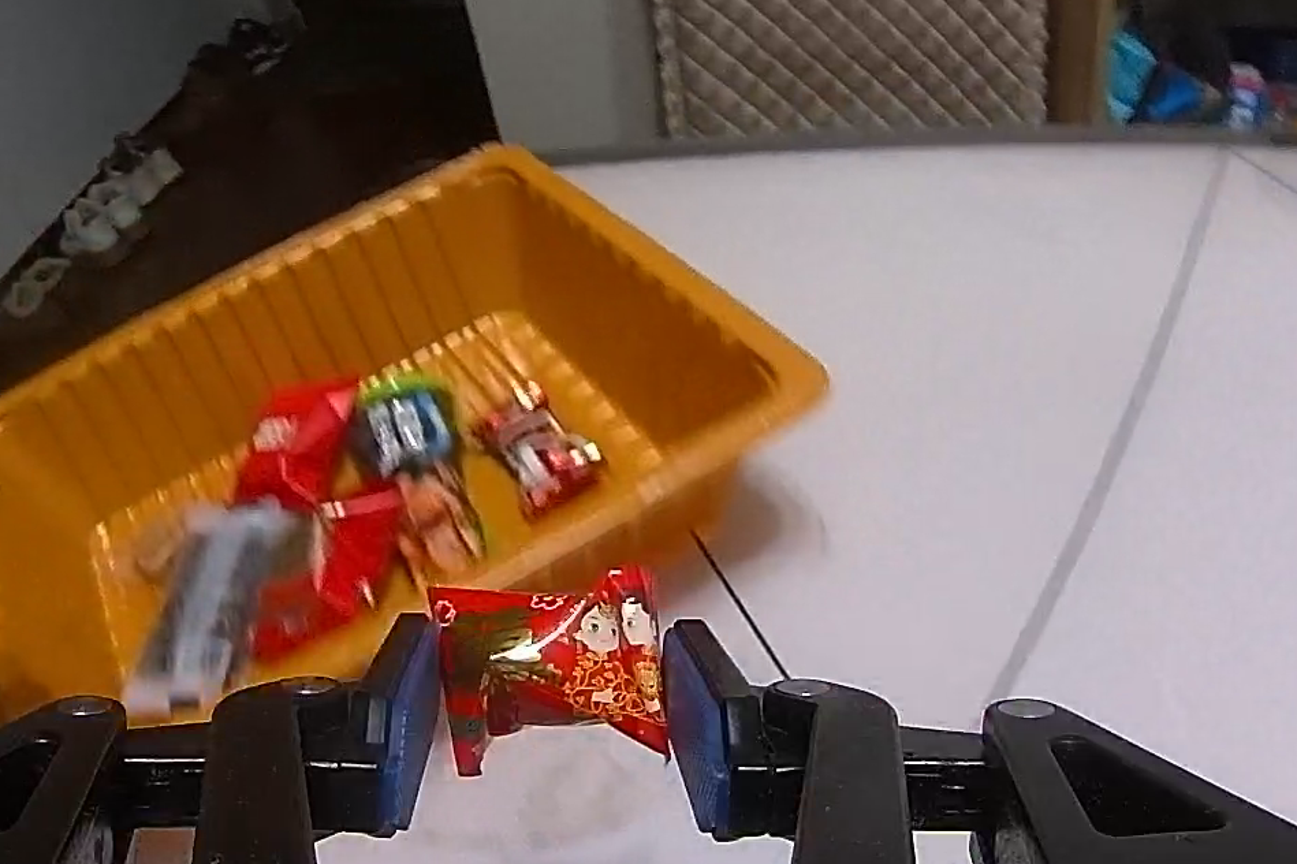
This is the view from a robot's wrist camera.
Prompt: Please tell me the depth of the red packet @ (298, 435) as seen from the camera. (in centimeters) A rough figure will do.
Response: Somewhere near 38 cm.

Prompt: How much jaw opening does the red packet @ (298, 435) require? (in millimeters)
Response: Something like 36 mm.

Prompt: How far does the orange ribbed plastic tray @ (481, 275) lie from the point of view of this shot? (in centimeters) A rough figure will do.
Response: About 45 cm from the camera.

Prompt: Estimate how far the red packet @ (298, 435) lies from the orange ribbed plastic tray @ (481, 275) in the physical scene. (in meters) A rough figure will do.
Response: Close to 0.12 m.

